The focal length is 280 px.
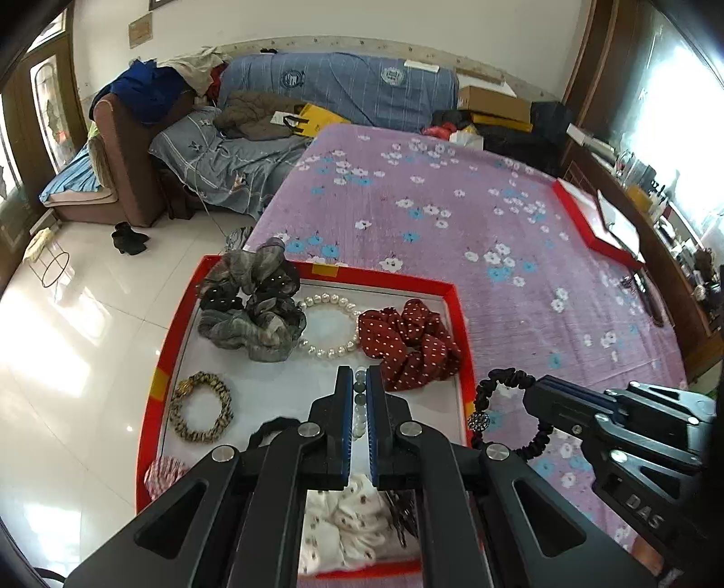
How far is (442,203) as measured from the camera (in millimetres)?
419

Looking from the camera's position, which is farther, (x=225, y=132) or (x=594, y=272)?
(x=225, y=132)

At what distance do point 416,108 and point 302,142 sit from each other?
2.155 feet

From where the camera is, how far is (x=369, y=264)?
0.322 m

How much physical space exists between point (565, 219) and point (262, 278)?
62.7cm

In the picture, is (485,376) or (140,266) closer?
(485,376)

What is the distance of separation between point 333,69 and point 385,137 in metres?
1.136

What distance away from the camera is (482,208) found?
432 mm

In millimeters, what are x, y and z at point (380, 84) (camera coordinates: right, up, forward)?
(112, 1194, 1183)

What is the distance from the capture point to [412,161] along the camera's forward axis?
1.628ft

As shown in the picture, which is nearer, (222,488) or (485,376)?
(222,488)

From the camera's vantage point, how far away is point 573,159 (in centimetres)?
96.6

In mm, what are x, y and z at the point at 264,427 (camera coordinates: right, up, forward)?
(-73, -95, 188)

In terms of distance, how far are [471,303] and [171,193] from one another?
1.737 metres

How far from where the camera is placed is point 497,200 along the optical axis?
1.512ft

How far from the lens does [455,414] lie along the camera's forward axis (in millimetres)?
226

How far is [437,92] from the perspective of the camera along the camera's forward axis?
1.165 m

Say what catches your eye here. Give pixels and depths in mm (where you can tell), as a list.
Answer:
- red-rimmed tray (457, 307): 269 mm
- pearl bracelet (326, 325)
- red dotted scrunchie (410, 343): 231 mm
- pale bead bracelet (360, 398)
- white spotted scrunchie (353, 534): 136 mm
- leopard band (202, 407)
